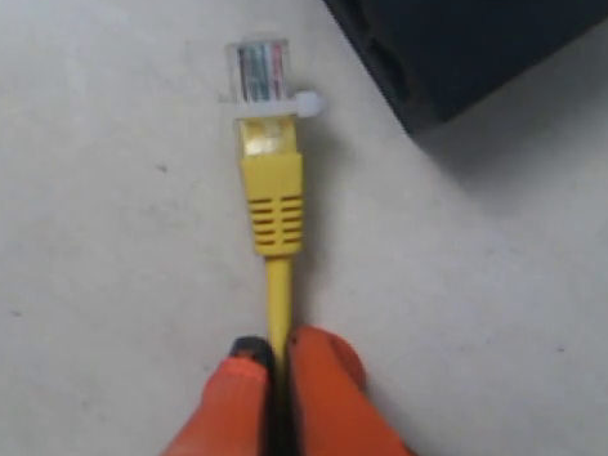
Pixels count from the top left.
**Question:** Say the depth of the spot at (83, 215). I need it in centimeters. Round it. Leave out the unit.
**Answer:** 13

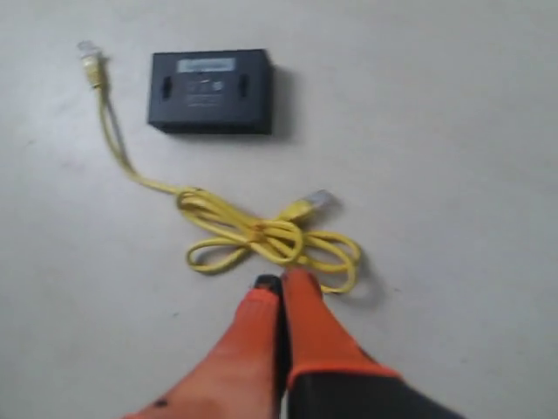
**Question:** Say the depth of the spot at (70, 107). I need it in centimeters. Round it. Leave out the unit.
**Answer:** 33

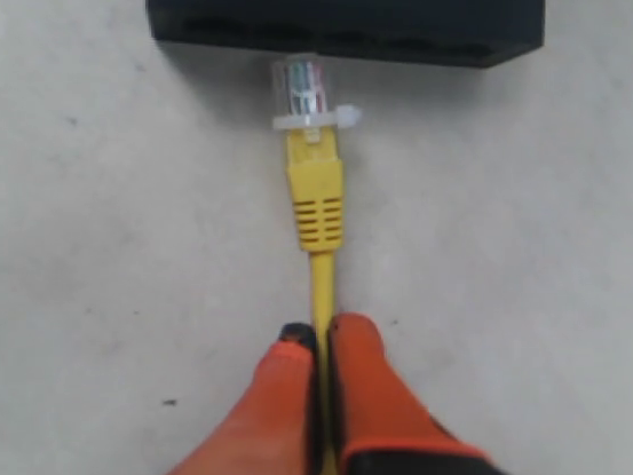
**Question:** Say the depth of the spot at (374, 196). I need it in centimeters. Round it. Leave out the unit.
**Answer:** 14

